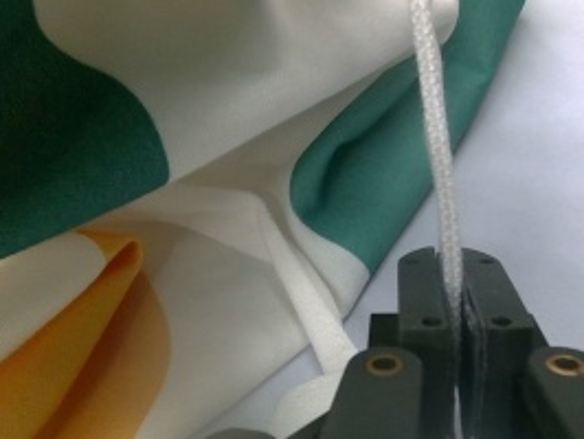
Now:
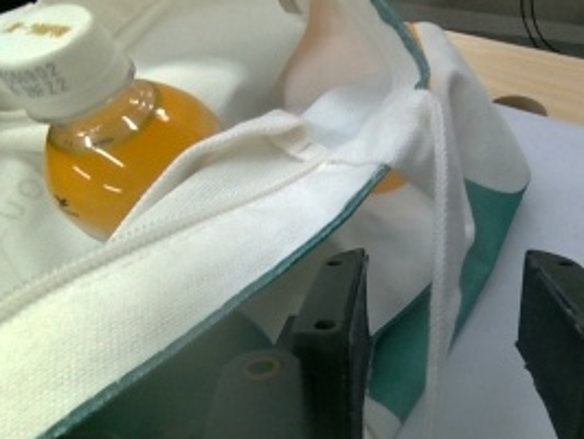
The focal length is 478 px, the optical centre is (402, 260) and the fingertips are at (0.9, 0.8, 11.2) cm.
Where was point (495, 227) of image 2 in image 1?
[489, 21]
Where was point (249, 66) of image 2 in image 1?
out of view
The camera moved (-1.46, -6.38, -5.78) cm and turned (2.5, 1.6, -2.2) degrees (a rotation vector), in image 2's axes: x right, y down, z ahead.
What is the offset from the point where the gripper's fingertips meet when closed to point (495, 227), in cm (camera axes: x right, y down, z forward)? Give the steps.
Match in image 1: (489, 21)
Lens distortion: small
Without the rotation = (489, 21) rotated by (-2.5, -1.6, 2.2) degrees = (482, 51)
Disparity in y = 51 − 227 = -176 px
Pixels from centre = 51 − 260 = -209 px
Depth = (focal length × move down − pixels from centre × move ahead) / disparity = (478 × (-6.38) − (-209) × (-5.78)) / (-176) = (-3049.64 − 1208.02) / (-176) = -4257.66 / (-176) = 24.2 cm
Right of the camera = (x − centre x) × depth / focal length = (495 − 402) × 24.2 / 478 = 4.7 cm
Down from the camera = (y − centre y) × depth / focal length = (227 − 260) × 24.2 / 478 = -1.7 cm
From the fingertips = (right, down, depth) − fingertips = (4.7, -1.7, 24.2) − (0.9, 0.8, 11.2) = (3.8, -2.5, 13.0) cm
Between the fingers? no
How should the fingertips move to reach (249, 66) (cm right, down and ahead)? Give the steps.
Match in image 1: out of view, so can't triangulate
Depth by eye ≈ 20.2 cm
Right of the camera = (x − centre x) × depth / focal length = (249 − 402) × 20.2 / 478 = -6.5 cm
Down from the camera = (y − centre y) × depth / focal length = (66 − 260) × 20.2 / 478 = -8.2 cm
From the fingertips = (right, down, depth) − fingertips = (-6.5, -8.2, 20.2) − (0.9, 0.8, 11.2) = (-7.4, -9.0, 9.0) cm
Between the fingers? no
